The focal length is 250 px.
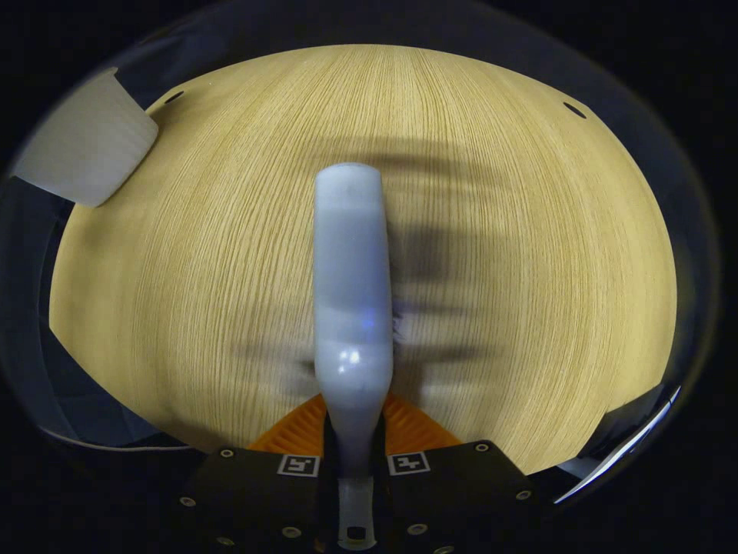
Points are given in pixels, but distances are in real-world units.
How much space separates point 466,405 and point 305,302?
152 millimetres

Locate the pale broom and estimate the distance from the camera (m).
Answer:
[350, 269], 0.108 m

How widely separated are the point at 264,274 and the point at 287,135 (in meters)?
0.16

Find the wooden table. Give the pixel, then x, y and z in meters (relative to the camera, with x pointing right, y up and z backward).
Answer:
(505,231), at (0.113, 0.043, -0.179)

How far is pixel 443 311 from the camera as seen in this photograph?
16.7 centimetres

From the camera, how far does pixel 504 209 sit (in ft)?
0.60

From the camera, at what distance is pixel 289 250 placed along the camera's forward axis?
17.7 centimetres

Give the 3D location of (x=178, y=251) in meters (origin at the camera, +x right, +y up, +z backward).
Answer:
(-0.177, 0.028, -0.180)

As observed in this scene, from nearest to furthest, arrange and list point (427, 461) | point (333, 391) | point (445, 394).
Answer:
point (427, 461)
point (333, 391)
point (445, 394)

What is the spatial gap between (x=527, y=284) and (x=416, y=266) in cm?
9.6

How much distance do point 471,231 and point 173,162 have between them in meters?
0.34

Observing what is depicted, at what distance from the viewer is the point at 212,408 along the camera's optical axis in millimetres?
153

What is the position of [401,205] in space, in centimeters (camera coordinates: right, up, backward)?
(2.6, 6.3, -18.3)

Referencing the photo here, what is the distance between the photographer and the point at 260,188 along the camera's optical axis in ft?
0.62

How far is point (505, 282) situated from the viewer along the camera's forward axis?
0.560 ft

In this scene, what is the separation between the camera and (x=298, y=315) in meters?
0.17

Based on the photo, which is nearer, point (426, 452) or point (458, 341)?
point (426, 452)

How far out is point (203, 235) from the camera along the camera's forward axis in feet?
0.60
